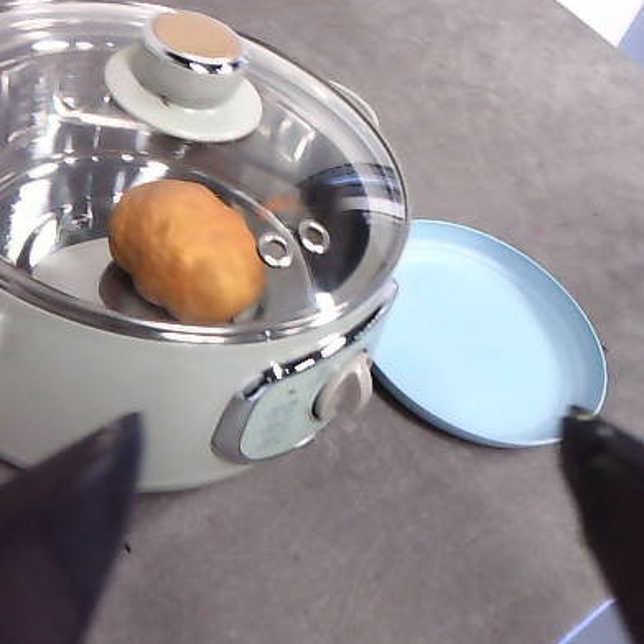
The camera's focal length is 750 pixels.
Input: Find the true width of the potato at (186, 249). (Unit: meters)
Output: 0.064 meters
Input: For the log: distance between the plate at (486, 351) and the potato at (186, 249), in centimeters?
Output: 24.8 centimeters
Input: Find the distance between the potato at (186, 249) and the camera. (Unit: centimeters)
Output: 36.0 centimeters
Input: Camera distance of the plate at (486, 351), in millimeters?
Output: 525 millimeters
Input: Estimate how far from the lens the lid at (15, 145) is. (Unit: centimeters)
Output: 38.4 centimeters
